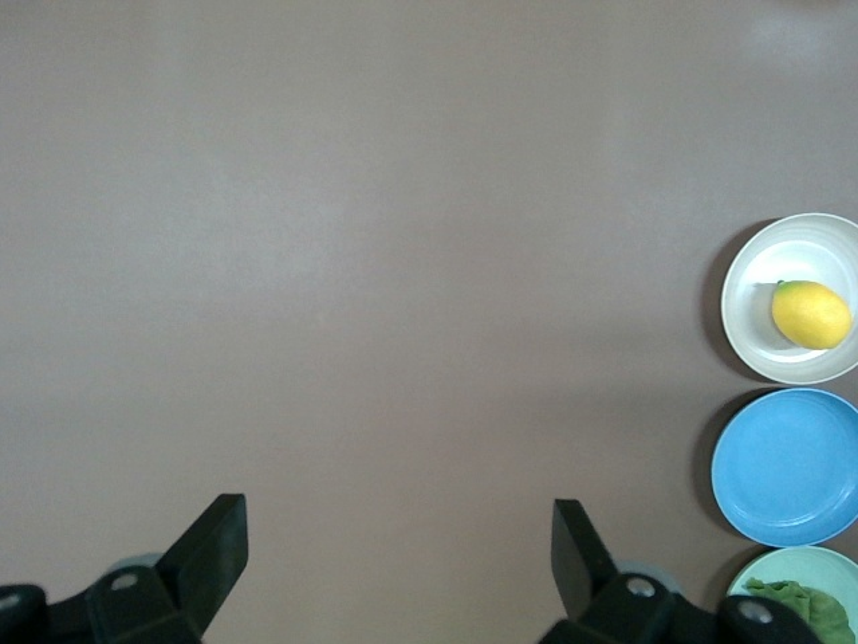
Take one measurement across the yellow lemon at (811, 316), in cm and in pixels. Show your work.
Actual size ≈ 7.4 cm
Opposite edges: (811, 282), (811, 349)
Apparent size = 349 - 282 = 67 px
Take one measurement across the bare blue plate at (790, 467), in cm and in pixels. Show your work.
Actual size ≈ 19.1 cm
Opposite edges: (784, 389), (784, 546)
Apparent size = 546 - 389 = 157 px
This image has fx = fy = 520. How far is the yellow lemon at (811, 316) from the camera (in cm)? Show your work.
Depth = focal length * actual size / apparent size = 520 * 7.4 / 67 = 57.4 cm
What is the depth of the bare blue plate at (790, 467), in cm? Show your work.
Depth = focal length * actual size / apparent size = 520 * 19.1 / 157 = 63.3 cm
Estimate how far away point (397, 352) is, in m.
0.624
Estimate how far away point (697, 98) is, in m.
0.598
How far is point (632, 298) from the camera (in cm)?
61.8
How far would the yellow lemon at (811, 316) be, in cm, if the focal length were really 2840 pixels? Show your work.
Depth = focal length * actual size / apparent size = 2840 * 7.4 / 67 = 313.7 cm
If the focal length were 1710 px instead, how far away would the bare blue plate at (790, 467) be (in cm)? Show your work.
Depth = focal length * actual size / apparent size = 1710 * 19.1 / 157 = 208.0 cm
